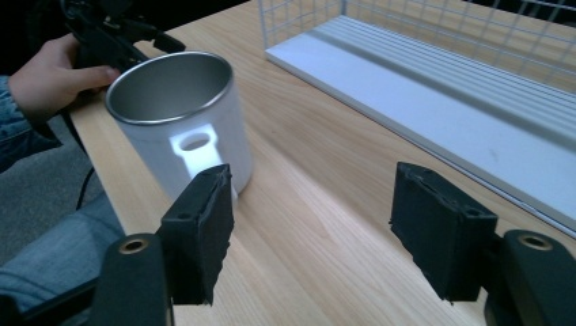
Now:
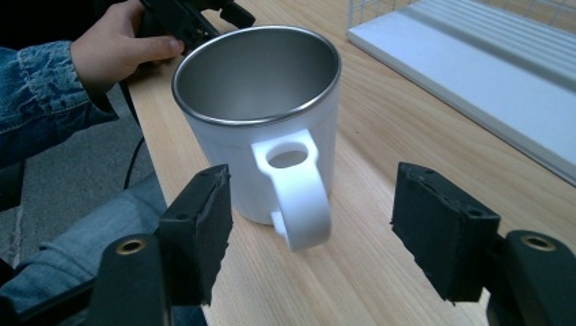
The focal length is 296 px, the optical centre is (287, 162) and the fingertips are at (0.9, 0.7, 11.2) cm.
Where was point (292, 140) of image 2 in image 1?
[199, 132]
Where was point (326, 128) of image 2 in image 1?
[228, 122]
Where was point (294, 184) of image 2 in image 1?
[200, 160]
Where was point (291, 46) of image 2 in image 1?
[201, 67]
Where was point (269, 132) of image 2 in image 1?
[181, 126]
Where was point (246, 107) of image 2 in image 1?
[166, 112]
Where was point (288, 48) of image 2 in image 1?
[199, 68]
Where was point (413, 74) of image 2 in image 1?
[319, 83]
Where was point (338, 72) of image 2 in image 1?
[232, 79]
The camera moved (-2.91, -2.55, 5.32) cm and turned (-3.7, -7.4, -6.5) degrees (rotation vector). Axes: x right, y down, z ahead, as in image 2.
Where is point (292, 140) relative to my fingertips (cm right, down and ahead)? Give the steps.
Match in image 1: (199, 132)
Lens distortion: small
Without the rotation = (199, 132) rotated by (3.7, 7.4, 6.5) degrees = (243, 106)
Parallax in x = 243 - 292 = -49 px
Pixels from centre = 243 - 287 = -44 px
Depth = (focal length · move right - pixels from centre · move ahead) / parallax = (296 · (-2.91) - (-44) · 5.32) / (-49) = (-861.36 - (-234.08)) / (-49) = -627.28 / (-49) = 12.8 cm
Right of the camera = (x - centre x) · depth / focal length = (292 - 287) · 12.8 / 296 = 0.2 cm
Down from the camera = (y - centre y) · depth / focal length = (140 - 162) · 12.8 / 296 = -1.0 cm
Offset = (right, down, depth) - fingertips = (0.2, -1.0, 12.8) - (0.9, 0.7, 11.2) = (-0.7, -1.7, 1.6) cm
Between the fingers? no
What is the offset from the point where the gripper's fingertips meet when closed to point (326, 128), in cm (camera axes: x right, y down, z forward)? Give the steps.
Match in image 1: (228, 122)
Lens distortion: small
Without the rotation = (228, 122) rotated by (3.7, 7.4, 6.5) degrees = (272, 99)
Parallax in x = 272 - 326 = -54 px
Pixels from centre = 272 - 287 = -15 px
Depth = (focal length · move right - pixels from centre · move ahead) / parallax = (296 · (-2.91) - (-15) · 5.32) / (-54) = (-861.36 - (-79.8)) / (-54) = -781.56 / (-54) = 14.5 cm
Right of the camera = (x - centre x) · depth / focal length = (326 - 287) · 14.5 / 296 = 1.9 cm
Down from the camera = (y - centre y) · depth / focal length = (128 - 162) · 14.5 / 296 = -1.7 cm
Offset = (right, down, depth) - fingertips = (1.9, -1.7, 14.5) - (0.9, 0.7, 11.2) = (1.0, -2.4, 3.3) cm
Between the fingers? no
